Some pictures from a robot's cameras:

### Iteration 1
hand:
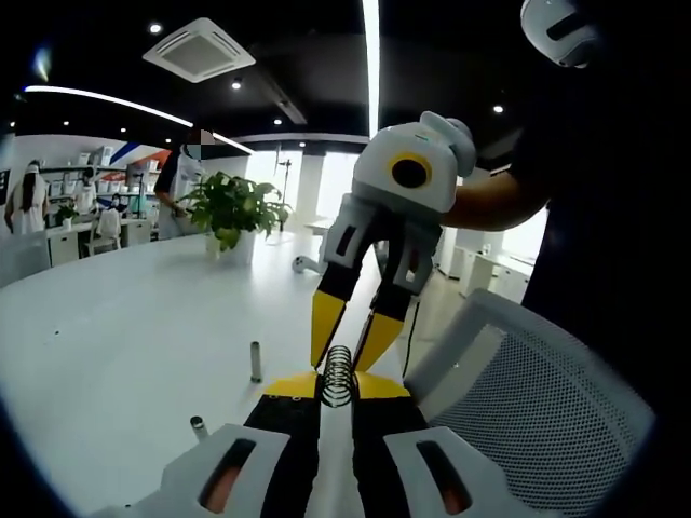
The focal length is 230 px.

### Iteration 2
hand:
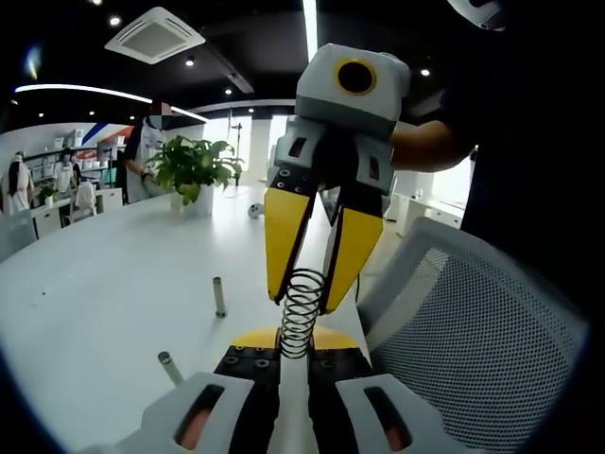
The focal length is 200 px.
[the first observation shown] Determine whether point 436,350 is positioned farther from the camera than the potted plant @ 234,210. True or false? False
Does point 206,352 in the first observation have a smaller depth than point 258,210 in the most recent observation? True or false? True
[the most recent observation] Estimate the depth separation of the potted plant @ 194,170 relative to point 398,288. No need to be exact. Approx. 38 cm
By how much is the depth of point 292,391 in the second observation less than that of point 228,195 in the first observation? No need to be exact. 51 cm
